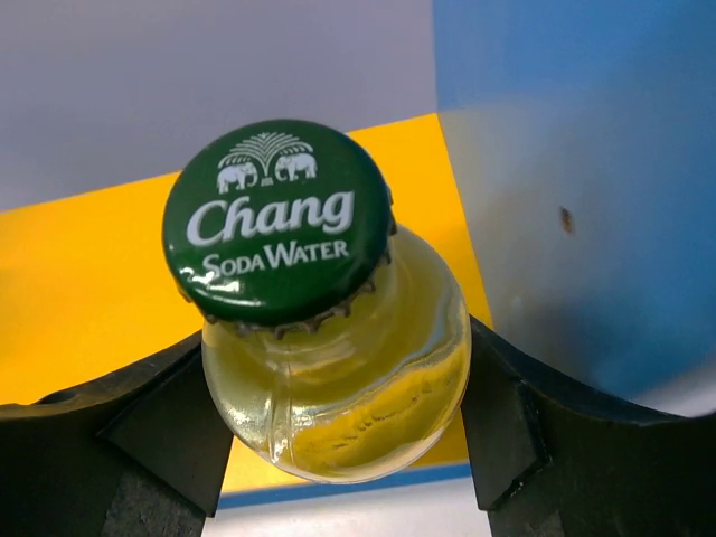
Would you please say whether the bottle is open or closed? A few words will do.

Closed with a cap

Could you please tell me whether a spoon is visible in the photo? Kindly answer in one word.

No

What's the range from the camera to the spot at pixel (18, 116)?

38.7 cm

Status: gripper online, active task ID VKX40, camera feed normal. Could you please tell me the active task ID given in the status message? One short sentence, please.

The active task ID is VKX40.

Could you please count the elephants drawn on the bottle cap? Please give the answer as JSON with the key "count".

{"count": 2}

